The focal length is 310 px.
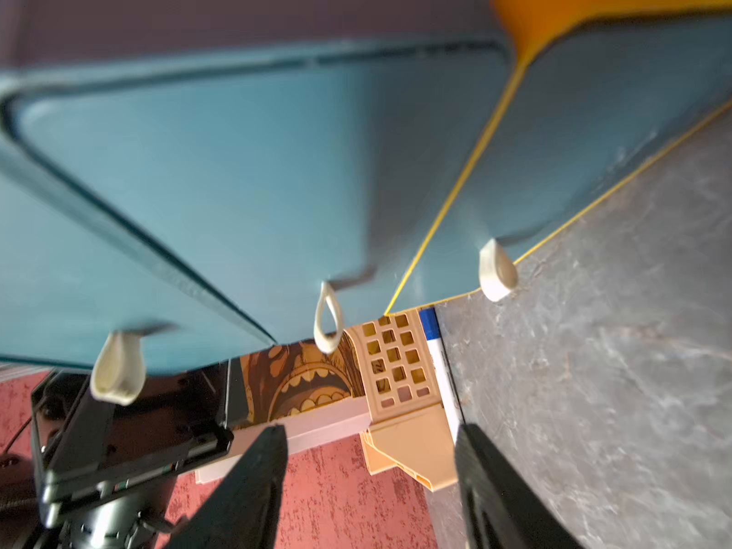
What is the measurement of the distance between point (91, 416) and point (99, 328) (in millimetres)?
101

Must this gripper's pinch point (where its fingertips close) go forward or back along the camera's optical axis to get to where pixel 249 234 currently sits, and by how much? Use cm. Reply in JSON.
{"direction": "back", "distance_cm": 2.4}

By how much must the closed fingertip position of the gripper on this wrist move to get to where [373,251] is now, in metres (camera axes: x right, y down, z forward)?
(0.002, -0.056, 0.007)

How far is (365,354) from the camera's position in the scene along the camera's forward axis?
1.219 ft

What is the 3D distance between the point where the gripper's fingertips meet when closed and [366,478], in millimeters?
666

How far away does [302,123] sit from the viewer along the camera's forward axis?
0.047 m

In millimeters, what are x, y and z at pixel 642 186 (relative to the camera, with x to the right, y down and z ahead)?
(99, -30, 110)

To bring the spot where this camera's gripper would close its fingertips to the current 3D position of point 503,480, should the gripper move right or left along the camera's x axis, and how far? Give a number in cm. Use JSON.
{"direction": "right", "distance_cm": 3.2}

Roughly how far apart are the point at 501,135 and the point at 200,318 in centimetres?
11.5

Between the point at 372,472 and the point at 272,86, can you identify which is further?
the point at 372,472

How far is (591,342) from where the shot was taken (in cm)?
14.6

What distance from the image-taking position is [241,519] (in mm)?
66

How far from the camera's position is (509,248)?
0.136m

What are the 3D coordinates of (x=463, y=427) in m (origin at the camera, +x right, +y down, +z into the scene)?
(0.029, 0.043, 0.093)

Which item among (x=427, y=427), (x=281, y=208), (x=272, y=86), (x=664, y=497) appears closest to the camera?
(x=272, y=86)

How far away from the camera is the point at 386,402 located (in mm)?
353

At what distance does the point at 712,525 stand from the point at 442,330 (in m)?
0.231

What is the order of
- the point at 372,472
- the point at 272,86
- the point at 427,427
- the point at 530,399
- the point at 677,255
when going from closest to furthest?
the point at 272,86 → the point at 677,255 → the point at 530,399 → the point at 427,427 → the point at 372,472

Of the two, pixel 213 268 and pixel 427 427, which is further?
pixel 427 427

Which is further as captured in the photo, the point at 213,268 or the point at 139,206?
the point at 213,268

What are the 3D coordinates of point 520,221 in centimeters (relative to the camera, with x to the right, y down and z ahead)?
(5.7, -1.8, 11.2)

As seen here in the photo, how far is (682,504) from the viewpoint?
0.395 ft

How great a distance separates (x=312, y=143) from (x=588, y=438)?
0.637ft

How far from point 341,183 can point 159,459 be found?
0.220 m

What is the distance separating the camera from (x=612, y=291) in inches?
5.12

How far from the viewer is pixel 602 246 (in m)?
0.130

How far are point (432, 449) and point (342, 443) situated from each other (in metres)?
0.412
